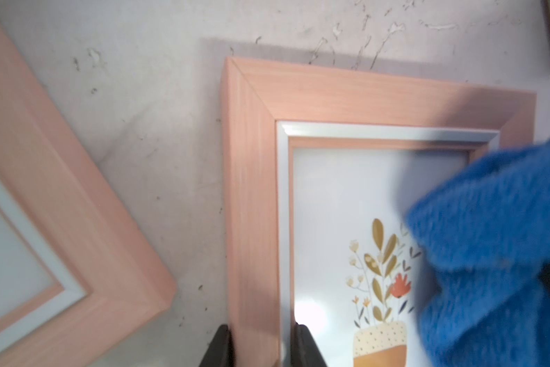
Operator: the 3d offset from hand to the blue cloth seen at (514, 216) in hand frame
A: 8.8 centimeters to the right, then 4.7 centimeters up, then 1.0 centimeters forward
B: 8.8 centimeters to the left, then 4.7 centimeters up, then 1.0 centimeters forward
C: 8.8 centimeters to the right, then 4.7 centimeters down, then 1.0 centimeters forward
D: 8.8 centimeters to the left, then 4.7 centimeters down, then 1.0 centimeters forward
Robot: A
